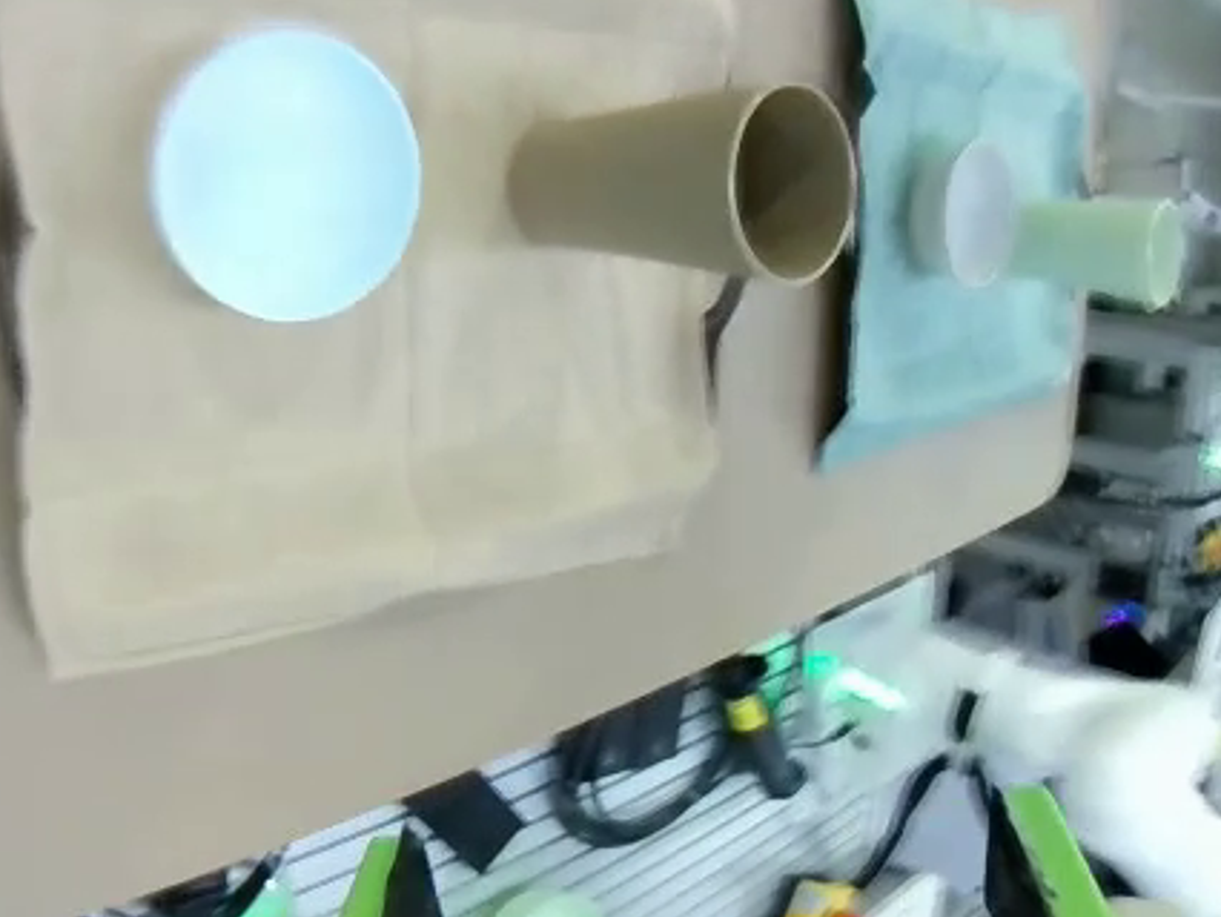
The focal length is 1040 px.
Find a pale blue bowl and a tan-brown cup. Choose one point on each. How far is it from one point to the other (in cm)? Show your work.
Pale blue bowl: at (290, 173), depth: about 38.7 cm
Tan-brown cup: at (683, 187), depth: about 41.1 cm
Difference across the image: about 15.7 cm
Depth difference = 41.1 - 38.7 = 2.4 cm
Distance = sqrt(difference across the image^2 + depth difference^2) = sqrt(15.7^2 + 2.4^2) = 15.9 cm
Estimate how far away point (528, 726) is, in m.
0.61
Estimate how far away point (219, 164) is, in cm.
36.6
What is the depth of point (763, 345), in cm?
69.5
